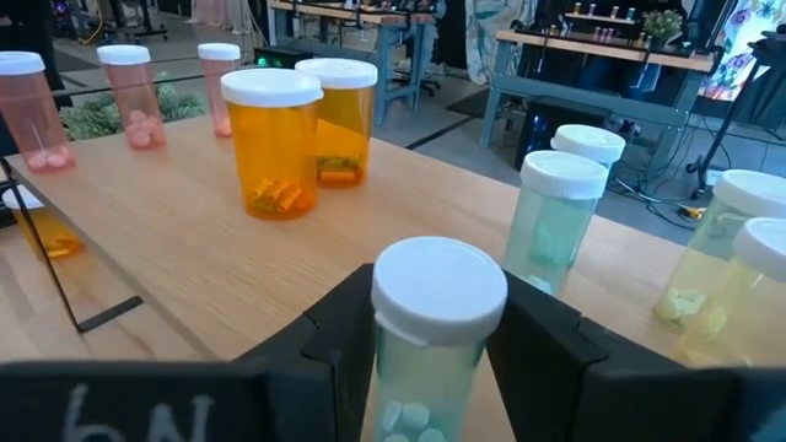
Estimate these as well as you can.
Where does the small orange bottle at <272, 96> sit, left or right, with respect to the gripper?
Left
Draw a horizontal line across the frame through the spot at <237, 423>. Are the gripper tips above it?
Yes
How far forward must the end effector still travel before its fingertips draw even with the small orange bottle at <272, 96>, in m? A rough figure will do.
0.09 m
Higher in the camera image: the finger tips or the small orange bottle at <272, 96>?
The small orange bottle at <272, 96>
